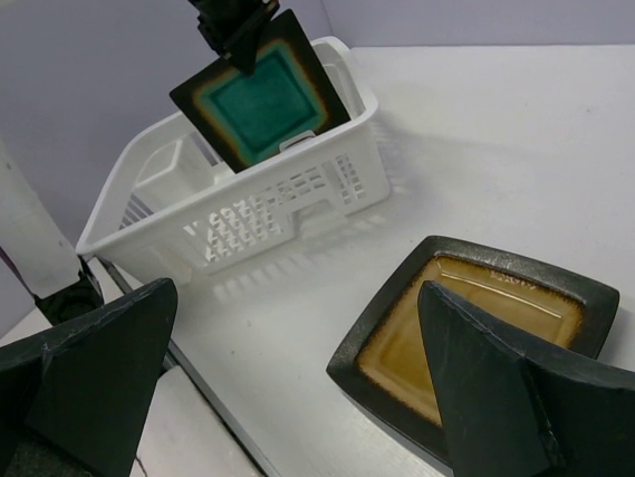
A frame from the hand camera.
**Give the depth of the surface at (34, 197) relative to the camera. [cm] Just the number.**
47

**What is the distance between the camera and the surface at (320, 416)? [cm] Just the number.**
42

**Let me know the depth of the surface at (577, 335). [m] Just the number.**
0.35

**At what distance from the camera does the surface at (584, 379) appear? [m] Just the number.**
0.07

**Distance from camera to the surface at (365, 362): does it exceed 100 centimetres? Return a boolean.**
False

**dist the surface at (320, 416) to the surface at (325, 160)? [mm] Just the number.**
262

